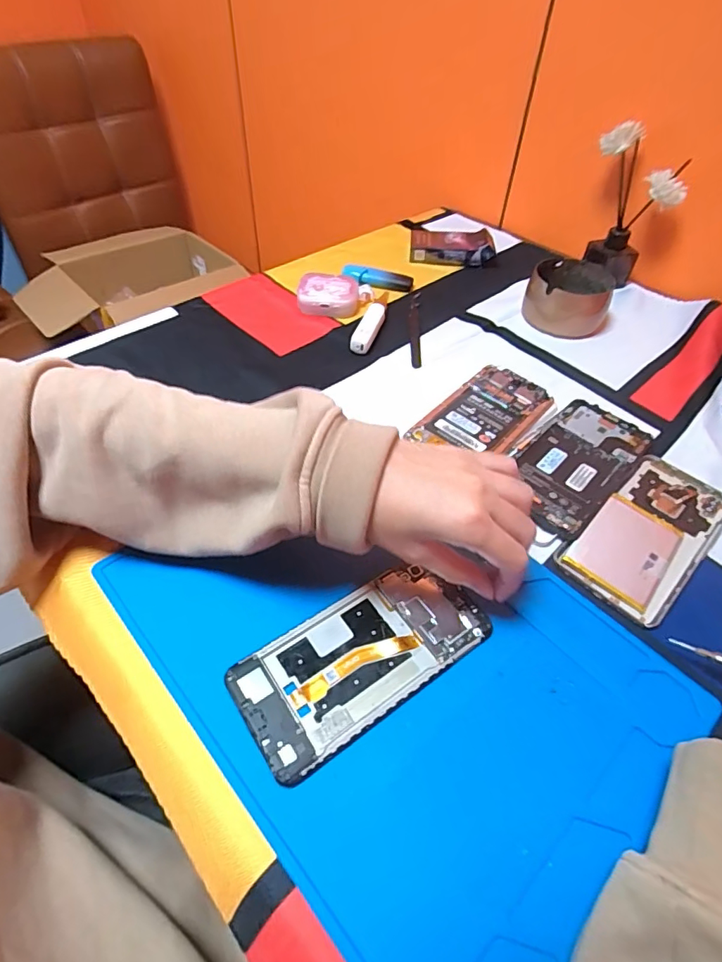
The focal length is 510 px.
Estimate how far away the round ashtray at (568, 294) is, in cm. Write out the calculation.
Edges: (523, 298), (612, 298)
Physical span across the line of sight: about 9.8 cm
Span in the image = 612 - 523 = 89 px
Distance from the camera = focal length * physical span / span in the image = 510 * 9.8 / 89 = 56.2 cm
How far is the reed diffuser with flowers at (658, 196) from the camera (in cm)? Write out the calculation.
Edges: (690, 159), (612, 273)
Physical span across the line of sight: about 15.7 cm
Span in the image = sqrt((690 - 612)^2 + (273 - 159)^2) = 138 px
Distance from the camera = focal length * physical span / span in the image = 510 * 15.7 / 138 = 58.0 cm
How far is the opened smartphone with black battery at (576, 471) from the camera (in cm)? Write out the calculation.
Edges: (629, 422), (538, 527)
Physical span across the line of sight: about 11.1 cm
Span in the image = sqrt((629 - 538)^2 + (527 - 422)^2) = 139 px
Distance from the camera = focal length * physical span / span in the image = 510 * 11.1 / 139 = 40.7 cm
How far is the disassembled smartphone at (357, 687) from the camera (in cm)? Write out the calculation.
Edges: (259, 750), (465, 593)
Physical span across the line of sight: about 15.2 cm
Span in the image = sqrt((465 - 259)^2 + (750 - 593)^2) = 259 px
Distance from the camera = focal length * physical span / span in the image = 510 * 15.2 / 259 = 29.9 cm
